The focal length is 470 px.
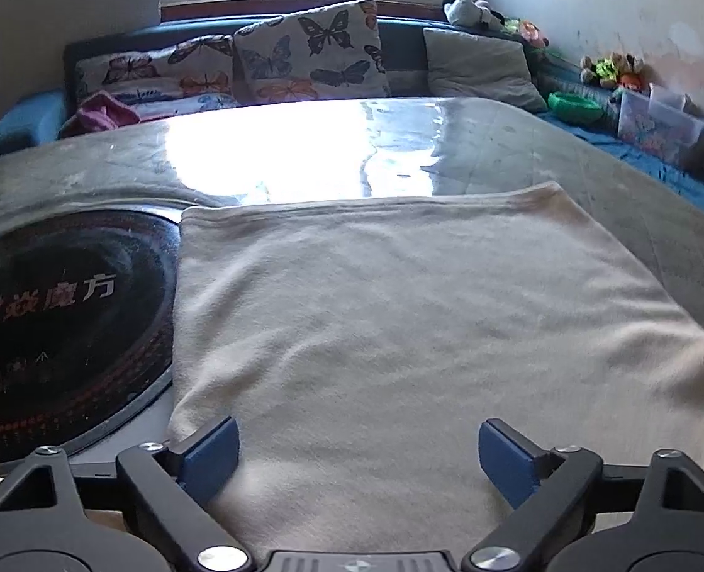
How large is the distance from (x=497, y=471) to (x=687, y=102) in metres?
2.10

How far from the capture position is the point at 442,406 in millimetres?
180

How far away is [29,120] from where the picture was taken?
0.99m

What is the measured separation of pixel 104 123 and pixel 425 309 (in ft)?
4.25

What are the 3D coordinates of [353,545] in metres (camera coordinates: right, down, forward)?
(0.000, 0.079, 0.128)

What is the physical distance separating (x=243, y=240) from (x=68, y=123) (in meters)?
1.33

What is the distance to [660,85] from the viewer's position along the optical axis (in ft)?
5.63

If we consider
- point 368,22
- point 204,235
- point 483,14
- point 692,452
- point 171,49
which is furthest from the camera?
point 483,14

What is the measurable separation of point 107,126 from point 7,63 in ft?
2.45

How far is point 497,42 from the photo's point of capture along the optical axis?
6.506ft

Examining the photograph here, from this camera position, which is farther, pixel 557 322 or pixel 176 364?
pixel 557 322

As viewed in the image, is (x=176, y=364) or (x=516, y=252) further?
(x=516, y=252)

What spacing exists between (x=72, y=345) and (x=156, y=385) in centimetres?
5.7

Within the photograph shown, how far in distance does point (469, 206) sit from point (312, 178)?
123 mm

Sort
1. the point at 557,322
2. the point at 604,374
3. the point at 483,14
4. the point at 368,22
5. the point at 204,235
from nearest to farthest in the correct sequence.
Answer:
1. the point at 604,374
2. the point at 557,322
3. the point at 204,235
4. the point at 368,22
5. the point at 483,14

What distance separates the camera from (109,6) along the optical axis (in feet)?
4.54

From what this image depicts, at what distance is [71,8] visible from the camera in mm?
1303

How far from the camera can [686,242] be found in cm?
33.9

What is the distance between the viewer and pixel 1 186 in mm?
355

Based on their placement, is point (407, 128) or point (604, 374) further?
point (407, 128)

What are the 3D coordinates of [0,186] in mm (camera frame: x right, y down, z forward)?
(-341, -102, 354)

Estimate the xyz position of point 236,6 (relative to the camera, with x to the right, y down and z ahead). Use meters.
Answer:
(-0.538, -1.317, 1.873)

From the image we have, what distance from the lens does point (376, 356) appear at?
20.1cm
